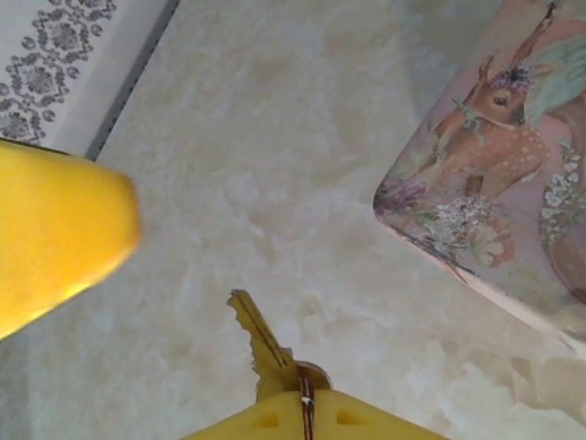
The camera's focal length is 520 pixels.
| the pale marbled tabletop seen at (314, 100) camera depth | 40.6 cm |
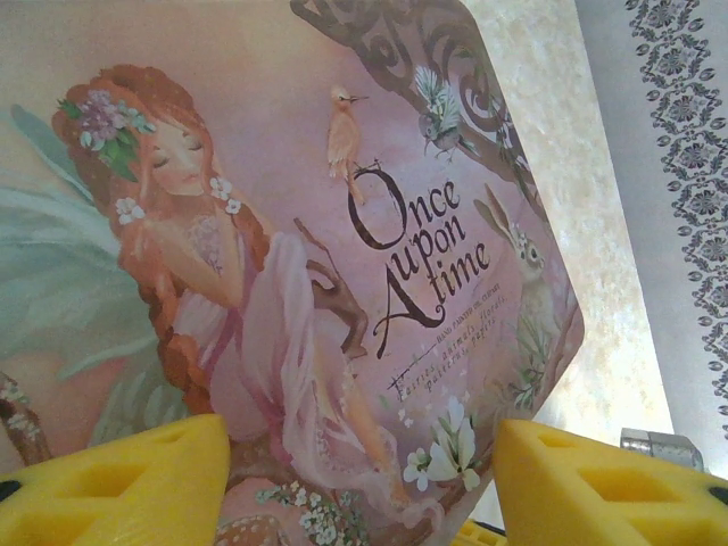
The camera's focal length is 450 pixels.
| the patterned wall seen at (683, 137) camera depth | 55.7 cm |
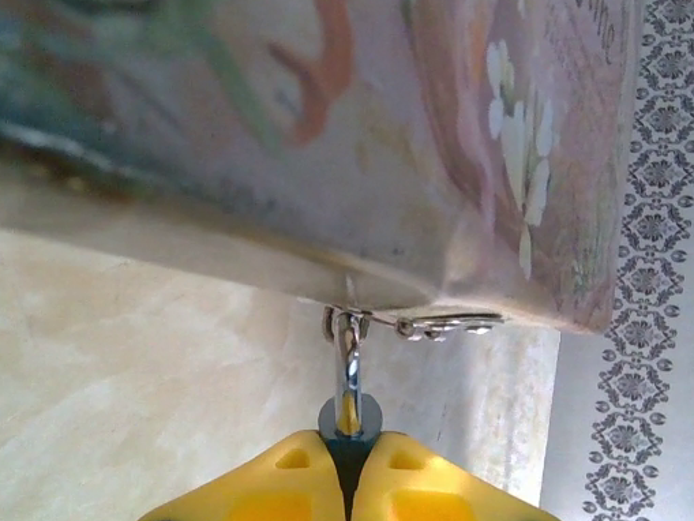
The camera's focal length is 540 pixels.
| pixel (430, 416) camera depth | 28.9 cm |
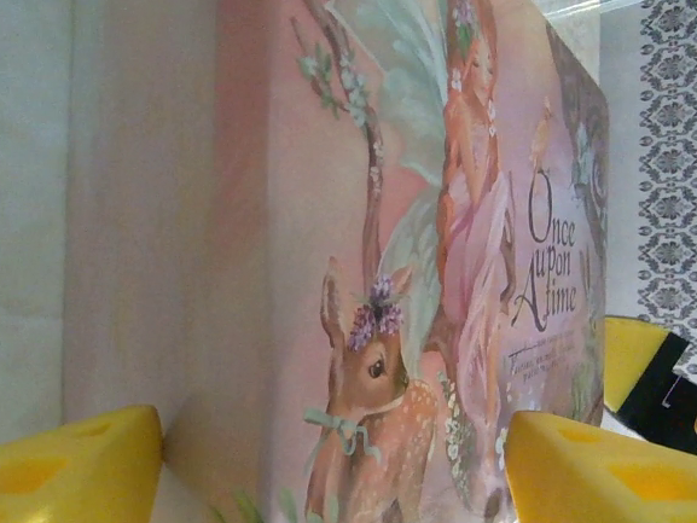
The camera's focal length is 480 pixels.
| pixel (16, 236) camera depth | 11.8 cm |
